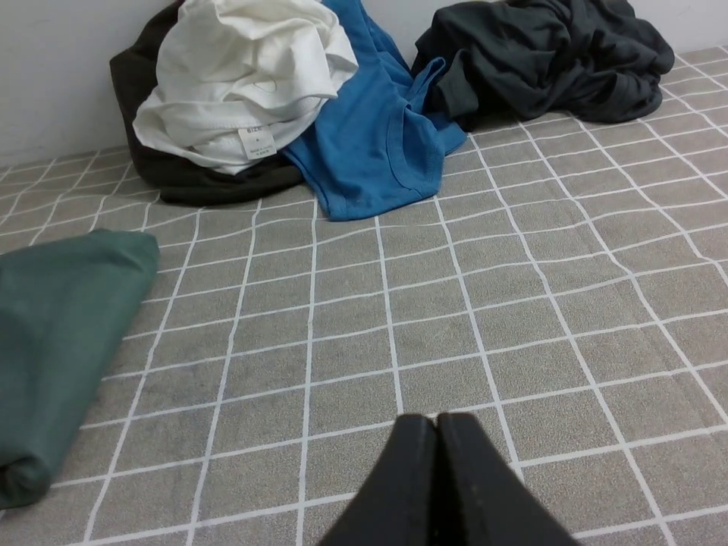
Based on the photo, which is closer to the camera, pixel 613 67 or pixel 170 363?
pixel 170 363

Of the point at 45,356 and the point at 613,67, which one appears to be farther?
the point at 613,67

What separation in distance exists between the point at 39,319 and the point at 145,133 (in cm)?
25.3

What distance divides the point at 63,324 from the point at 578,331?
286 mm

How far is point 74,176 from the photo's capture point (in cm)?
71.7

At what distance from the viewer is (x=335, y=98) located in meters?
0.604

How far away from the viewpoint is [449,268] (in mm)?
442

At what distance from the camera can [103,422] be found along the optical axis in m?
0.378

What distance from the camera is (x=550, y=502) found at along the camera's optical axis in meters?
0.280

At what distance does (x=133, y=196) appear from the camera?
0.642m

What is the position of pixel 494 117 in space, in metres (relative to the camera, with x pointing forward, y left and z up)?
(0.645, -0.123, 0.146)

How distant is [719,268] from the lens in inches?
15.42

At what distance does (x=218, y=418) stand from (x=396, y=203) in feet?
0.760

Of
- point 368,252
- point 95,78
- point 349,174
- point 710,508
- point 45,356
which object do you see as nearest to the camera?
point 710,508

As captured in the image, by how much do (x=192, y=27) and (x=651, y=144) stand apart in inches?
15.34

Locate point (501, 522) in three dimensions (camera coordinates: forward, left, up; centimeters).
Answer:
(7.9, -1.6, -2.9)

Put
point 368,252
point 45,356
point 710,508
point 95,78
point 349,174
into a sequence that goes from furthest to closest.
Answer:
point 95,78 → point 349,174 → point 368,252 → point 45,356 → point 710,508

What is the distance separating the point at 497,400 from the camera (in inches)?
13.19

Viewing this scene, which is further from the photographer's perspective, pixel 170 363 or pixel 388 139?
pixel 388 139

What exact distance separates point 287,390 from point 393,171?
0.245 m

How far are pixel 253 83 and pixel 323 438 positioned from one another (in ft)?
1.156

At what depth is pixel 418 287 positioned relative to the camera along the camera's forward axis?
430 mm

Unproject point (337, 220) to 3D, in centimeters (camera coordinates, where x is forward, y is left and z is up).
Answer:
(52.5, 2.0, 4.0)
